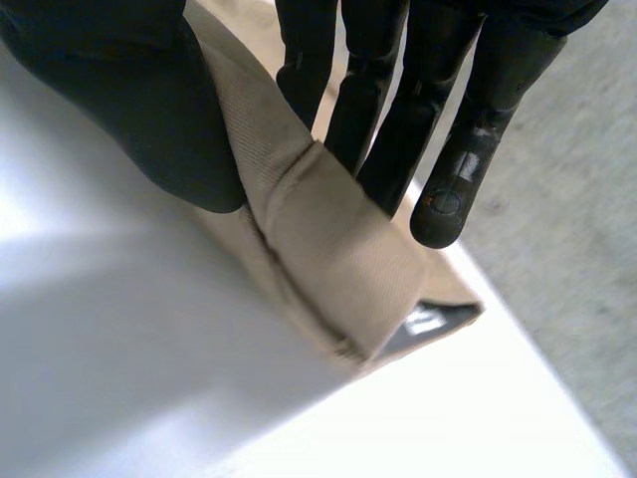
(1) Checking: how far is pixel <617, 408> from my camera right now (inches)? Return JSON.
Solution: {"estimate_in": 21.5}
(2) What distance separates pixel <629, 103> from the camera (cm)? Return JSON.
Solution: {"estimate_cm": 50.3}
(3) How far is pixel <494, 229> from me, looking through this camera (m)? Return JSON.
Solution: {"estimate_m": 0.602}
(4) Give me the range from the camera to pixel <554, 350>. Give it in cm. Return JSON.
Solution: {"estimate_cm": 57.8}
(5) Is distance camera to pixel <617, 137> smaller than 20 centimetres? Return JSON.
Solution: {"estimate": false}
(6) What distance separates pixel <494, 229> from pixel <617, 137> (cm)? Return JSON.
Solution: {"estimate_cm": 19.4}
